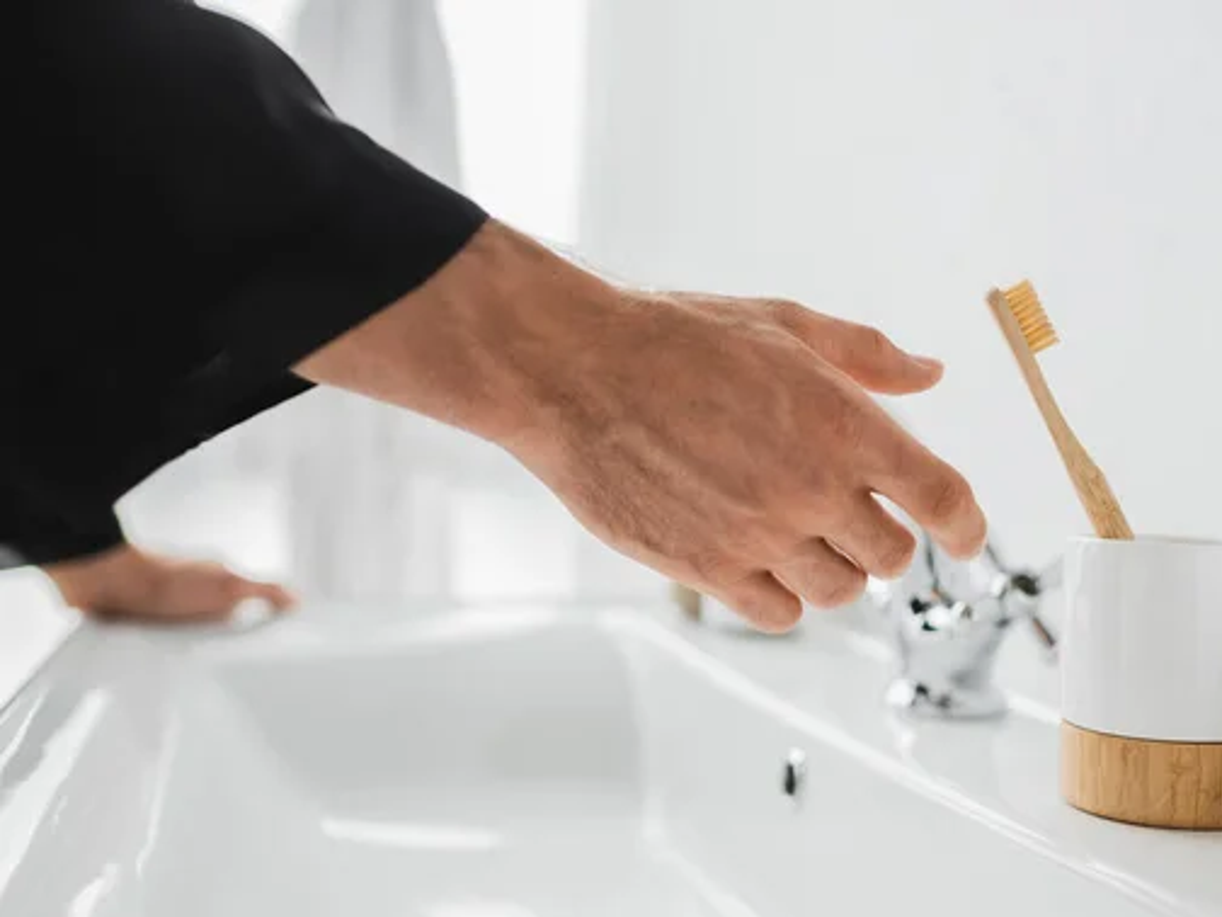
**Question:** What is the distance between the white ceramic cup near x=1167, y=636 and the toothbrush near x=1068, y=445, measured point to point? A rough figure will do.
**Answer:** 3 inches.

